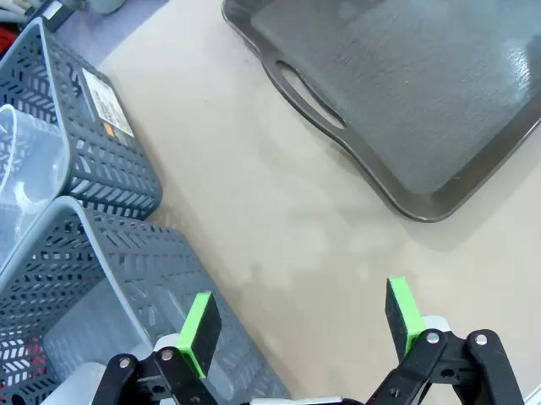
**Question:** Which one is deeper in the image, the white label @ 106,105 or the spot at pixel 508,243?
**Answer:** white label @ 106,105

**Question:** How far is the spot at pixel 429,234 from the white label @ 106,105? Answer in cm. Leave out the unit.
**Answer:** 31.5

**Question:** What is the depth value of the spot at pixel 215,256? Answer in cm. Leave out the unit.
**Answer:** 26.3

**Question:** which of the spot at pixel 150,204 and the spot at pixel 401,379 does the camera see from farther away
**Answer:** spot at pixel 150,204

